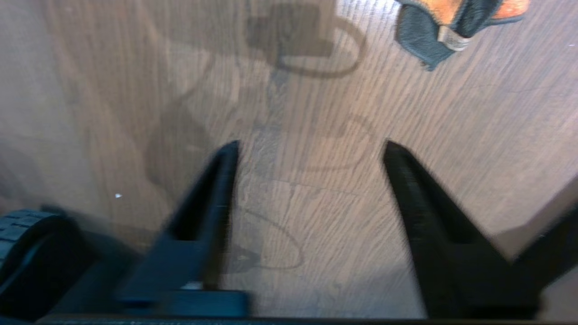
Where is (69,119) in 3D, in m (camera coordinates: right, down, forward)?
(-0.269, -0.048, 0.355)

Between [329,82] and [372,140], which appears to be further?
[372,140]

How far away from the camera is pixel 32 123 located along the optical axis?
363 mm

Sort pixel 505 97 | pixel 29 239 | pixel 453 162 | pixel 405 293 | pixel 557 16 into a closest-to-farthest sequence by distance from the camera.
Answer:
pixel 557 16
pixel 505 97
pixel 453 162
pixel 29 239
pixel 405 293

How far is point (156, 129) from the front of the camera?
1.154ft

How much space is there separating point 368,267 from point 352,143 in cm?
24.5

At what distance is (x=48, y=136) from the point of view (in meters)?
0.373

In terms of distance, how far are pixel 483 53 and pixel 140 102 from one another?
36.1 centimetres

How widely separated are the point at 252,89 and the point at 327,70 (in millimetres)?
81

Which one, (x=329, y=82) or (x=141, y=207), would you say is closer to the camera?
(x=329, y=82)

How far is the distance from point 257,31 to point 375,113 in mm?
149

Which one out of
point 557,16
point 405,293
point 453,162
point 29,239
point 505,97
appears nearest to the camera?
point 557,16

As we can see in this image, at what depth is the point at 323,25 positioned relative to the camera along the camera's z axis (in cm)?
26.9

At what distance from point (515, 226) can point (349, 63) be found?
0.328 metres

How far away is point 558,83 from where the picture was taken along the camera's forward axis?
0.279 m

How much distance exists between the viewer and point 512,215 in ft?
1.238

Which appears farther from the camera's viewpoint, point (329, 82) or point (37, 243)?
point (37, 243)

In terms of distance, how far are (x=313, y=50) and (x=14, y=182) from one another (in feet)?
1.573

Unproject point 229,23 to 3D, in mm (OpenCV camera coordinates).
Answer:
(-56, -128, 274)

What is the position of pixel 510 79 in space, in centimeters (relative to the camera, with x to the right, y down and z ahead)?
(21.8, -7.8, 28.2)

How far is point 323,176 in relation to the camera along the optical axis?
37.5cm

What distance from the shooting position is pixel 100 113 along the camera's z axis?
1.130ft

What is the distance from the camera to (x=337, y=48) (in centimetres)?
28.0
